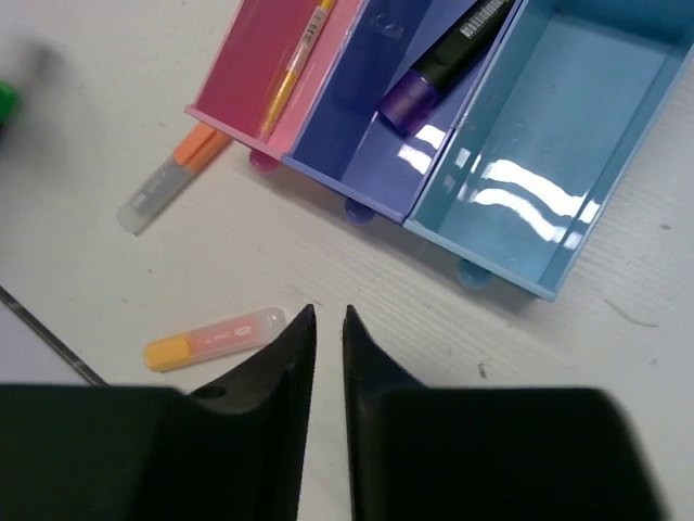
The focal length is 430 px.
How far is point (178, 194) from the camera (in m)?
0.338
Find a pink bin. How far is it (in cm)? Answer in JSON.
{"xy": [244, 76], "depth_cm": 27.0}
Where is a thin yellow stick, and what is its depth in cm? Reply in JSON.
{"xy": [295, 65], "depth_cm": 30.0}
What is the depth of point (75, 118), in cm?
38.1
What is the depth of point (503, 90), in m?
0.238
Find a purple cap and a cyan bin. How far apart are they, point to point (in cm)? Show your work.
Purple cap: at (411, 102), depth ≈ 26.1 cm
Cyan bin: at (542, 152), depth ≈ 25.0 cm
Gap across the image ≈ 8.3 cm
Depth gap = 26.1 - 25.0 = 1.1 cm
Total distance = √(gap across the image² + depth gap²) = √(8.3² + 1.1²) = 8.4 cm
